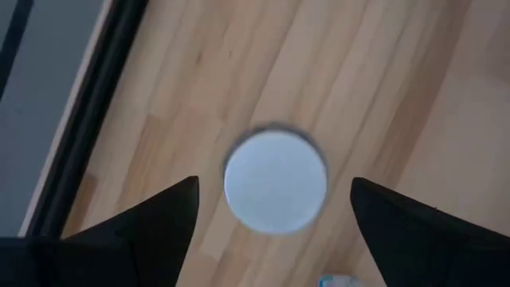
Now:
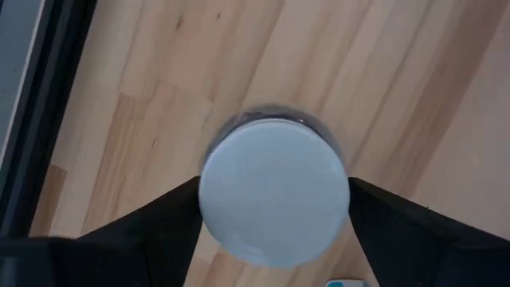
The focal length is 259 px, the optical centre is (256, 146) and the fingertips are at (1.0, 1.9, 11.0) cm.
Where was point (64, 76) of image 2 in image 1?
[103, 99]
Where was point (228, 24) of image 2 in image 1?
[238, 60]
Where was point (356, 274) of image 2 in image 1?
[346, 270]
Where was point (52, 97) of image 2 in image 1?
[93, 116]
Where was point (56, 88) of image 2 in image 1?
[97, 109]
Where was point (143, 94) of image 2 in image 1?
[168, 114]
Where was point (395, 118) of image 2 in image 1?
[375, 134]
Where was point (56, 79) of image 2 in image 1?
[98, 102]
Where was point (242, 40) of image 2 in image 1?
[249, 72]
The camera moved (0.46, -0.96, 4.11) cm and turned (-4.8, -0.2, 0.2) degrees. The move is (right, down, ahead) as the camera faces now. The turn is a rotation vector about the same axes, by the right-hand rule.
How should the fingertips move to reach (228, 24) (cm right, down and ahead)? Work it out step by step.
In image 1: (238, 60)
Lens distortion: small
Corrected for the turn = (238, 60) rotated by (4.8, 0.2, -0.2) degrees = (238, 35)
Parallax in y = 35 - 24 = 11 px
Pixels from centre = 35 - 146 = -111 px
Depth = (focal length · move down - pixels from centre · move ahead) / parallax = (259 · (-0.96) - (-111) · 4.11) / 11 = (-248.64 - (-456.21)) / 11 = 207.57 / 11 = 18.9 cm
Right of the camera = (x - centre x) · depth / focal length = (228 - 256) · 18.9 / 259 = -2.0 cm
Down from the camera = (y - centre y) · depth / focal length = (24 - 146) · 18.9 / 259 = -8.9 cm
Offset = (right, down, depth) - fingertips = (-2.0, -8.9, 18.9) - (1.0, 1.9, 11.0) = (-3.0, -10.8, 7.9) cm
Would closing now pinch that exact spot? no
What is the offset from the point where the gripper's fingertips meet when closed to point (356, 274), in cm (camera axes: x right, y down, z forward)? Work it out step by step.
In image 1: (346, 270)
Lens distortion: small
Corrected for the turn = (346, 270) rotated by (4.8, 0.2, -0.2) degrees = (344, 244)
Parallax in y = 244 - 274 = -30 px
Pixels from centre = 244 - 146 = 98 px
Depth = (focal length · move down - pixels from centre · move ahead) / parallax = (259 · (-0.96) - 98 · 4.11) / (-30) = (-248.64 - 402.78) / (-30) = -651.42 / (-30) = 21.7 cm
Right of the camera ≈ 8.5 cm
Down from the camera ≈ 10.9 cm
Offset = (right, down, depth) - fingertips = (8.5, 10.9, 21.7) - (1.0, 1.9, 11.0) = (7.5, 9.0, 10.7) cm
Would closing now pinch that exact spot? no
